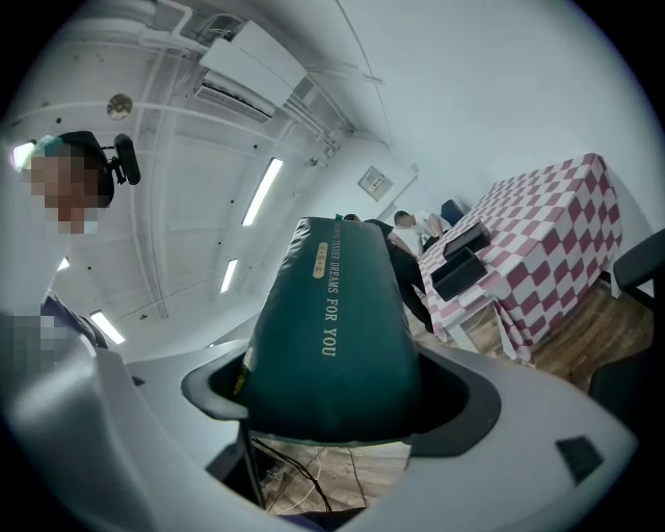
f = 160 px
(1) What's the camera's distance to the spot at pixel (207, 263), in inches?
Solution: 116.3
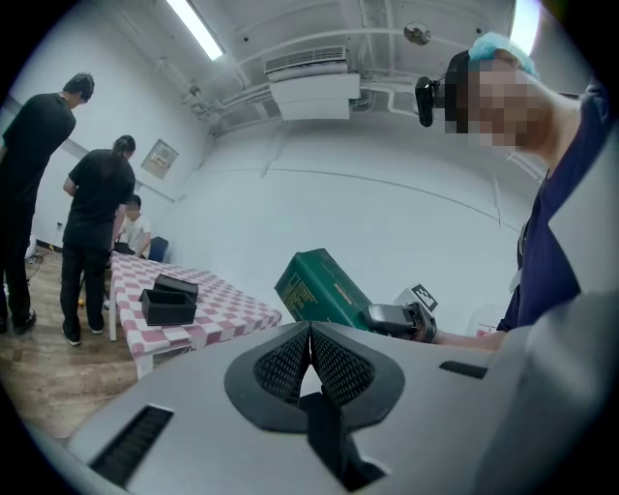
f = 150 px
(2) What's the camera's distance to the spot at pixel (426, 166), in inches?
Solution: 43.8
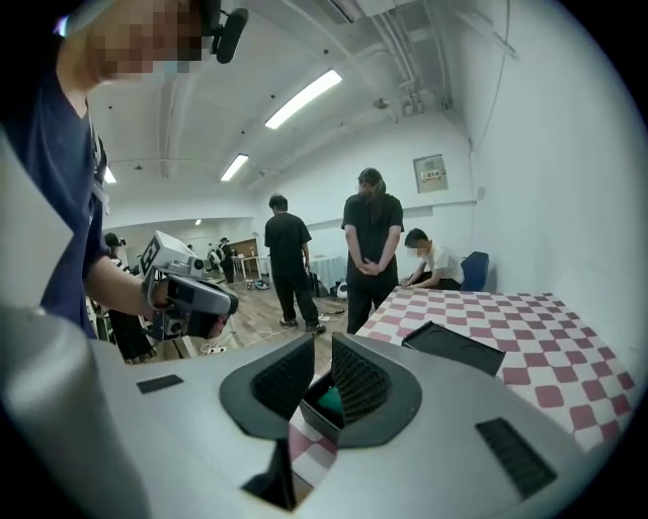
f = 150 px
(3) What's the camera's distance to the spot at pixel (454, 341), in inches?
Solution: 12.0
